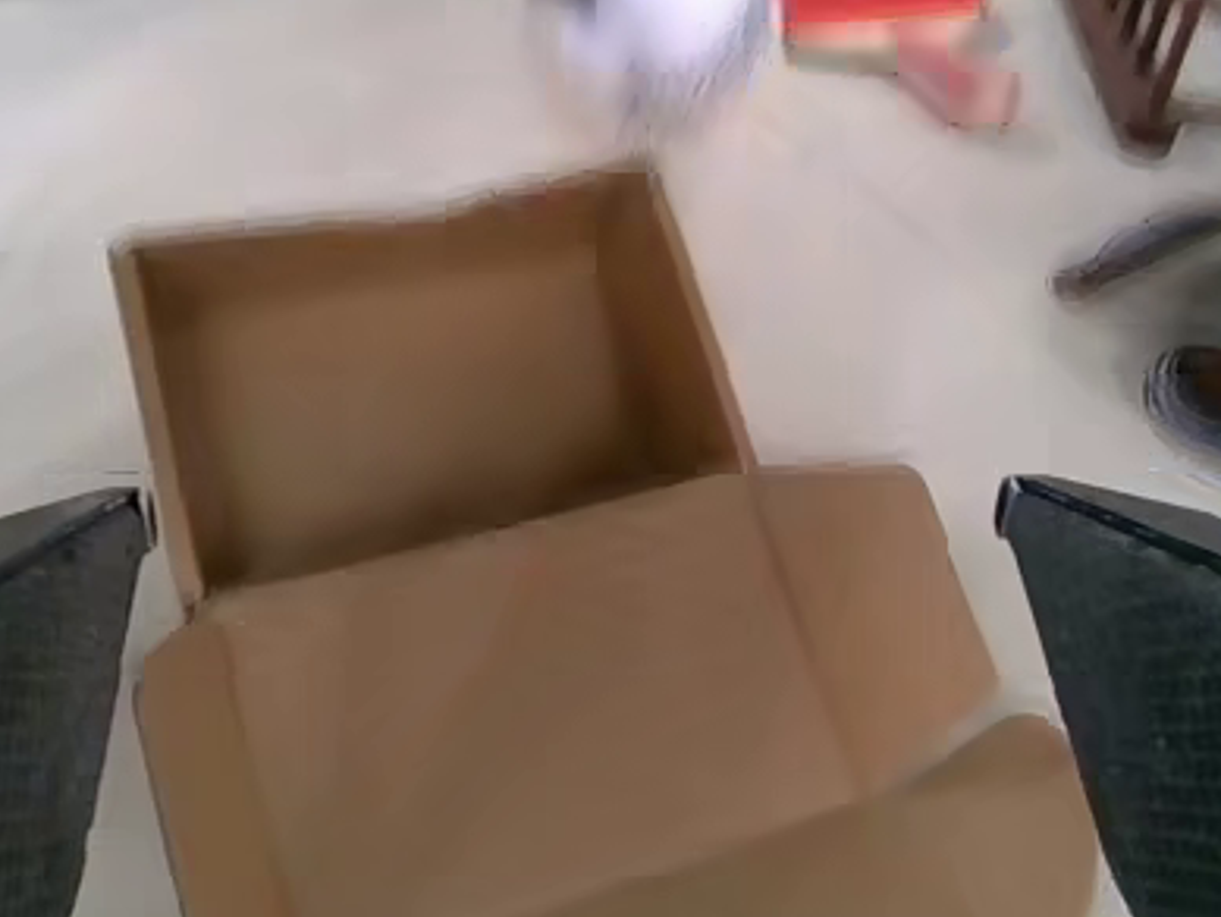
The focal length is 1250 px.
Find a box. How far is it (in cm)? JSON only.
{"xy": [516, 661], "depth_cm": 28.5}
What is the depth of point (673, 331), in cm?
34.3
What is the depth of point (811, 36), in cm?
59.3
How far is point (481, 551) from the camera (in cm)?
29.5
